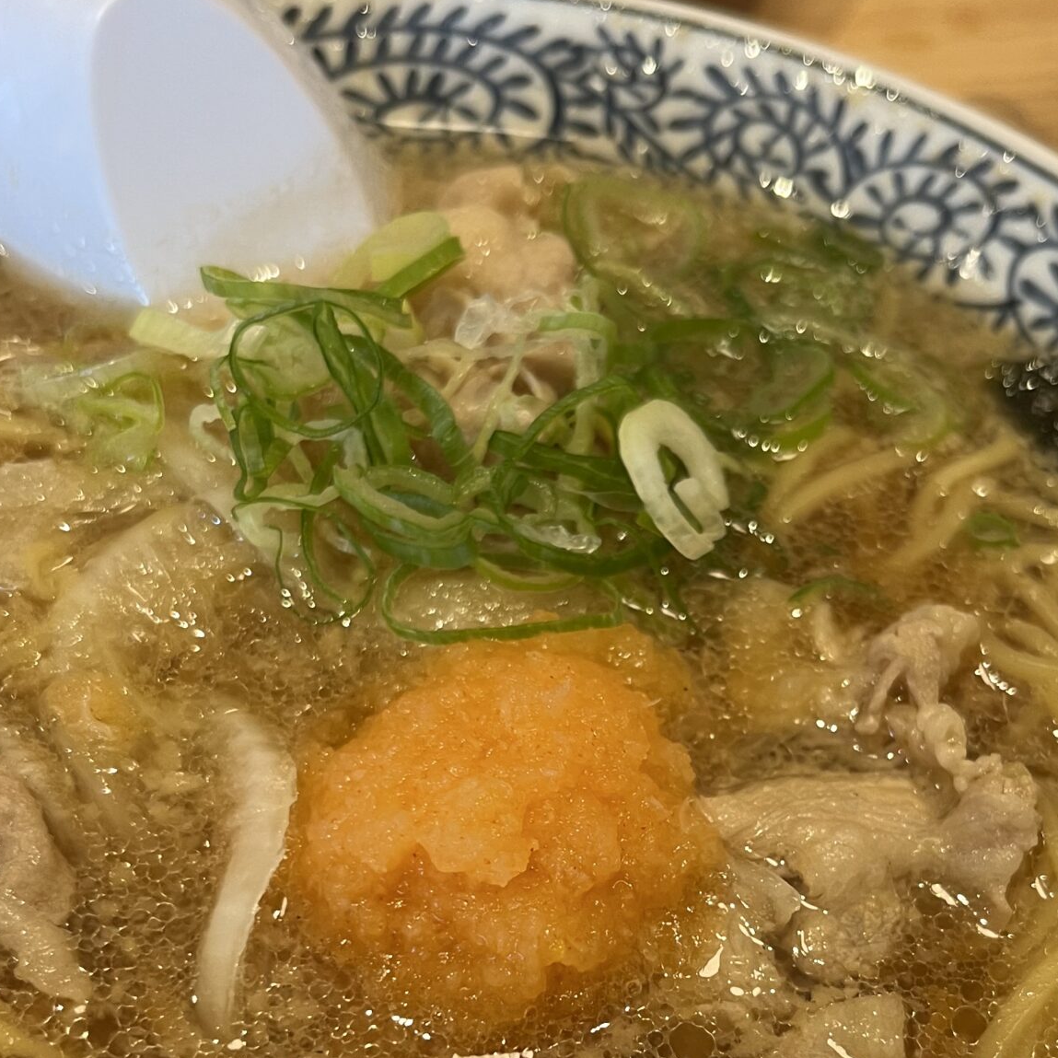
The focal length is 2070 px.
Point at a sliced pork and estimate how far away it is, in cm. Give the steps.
Pixel: (886, 831)
Opposite edges: (716, 827), (1040, 836)
Apparent span = sqrt((1040 - 716)^2 + (836 - 827)^2) = 324 px
Real span ≈ 3.7 cm
Distance = focal length * real span / apparent span = 2070 * 3.7 / 324 = 23.6 cm
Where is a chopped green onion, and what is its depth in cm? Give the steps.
Pixel: (683, 494)
Opposite edges: (644, 405), (707, 552)
Apparent span = sqrt((707 - 644)^2 + (552 - 405)^2) = 160 px
Real span ≈ 2.0 cm
Distance = focal length * real span / apparent span = 2070 * 2.0 / 160 = 25.9 cm
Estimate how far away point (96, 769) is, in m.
0.24
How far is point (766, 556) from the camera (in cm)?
26.8
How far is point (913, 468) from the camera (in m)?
0.28
